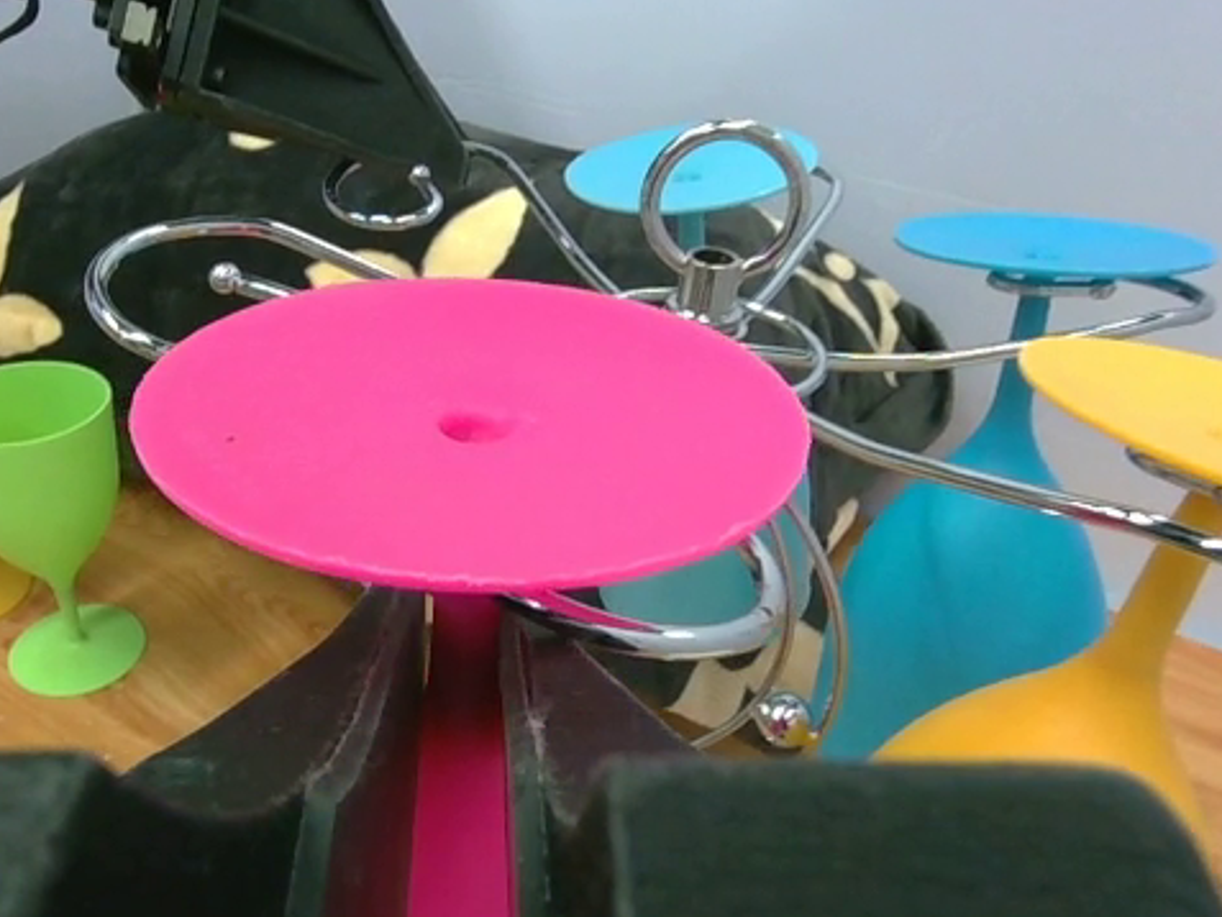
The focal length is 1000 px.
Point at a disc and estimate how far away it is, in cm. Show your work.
Pixel: (431, 436)
Edges: (131, 425), (807, 445)
Size in pixels = √((807 - 131)² + (445 - 425)²) = 676 px
True size ≈ 7.2 cm
Depth = focal length · true size / size in pixels = 1000 · 7.2 / 676 = 10.7 cm
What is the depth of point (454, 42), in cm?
78.2
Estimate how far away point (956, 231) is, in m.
0.273
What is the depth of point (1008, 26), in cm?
57.1
